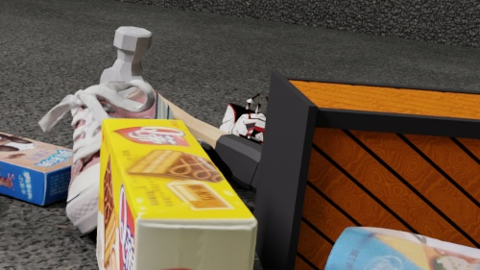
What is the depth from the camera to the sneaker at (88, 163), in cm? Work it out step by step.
Edges: (145, 81), (71, 222)
Real size parallel to the image plane ≈ 13.7 cm
Size in pixels = √((145 − 71)² + (222 − 81)²) = 159 px
Focal length ≈ 880 px
Depth = focal length × real size / size in pixels = 880 × 13.7 / 159 = 75.8 cm
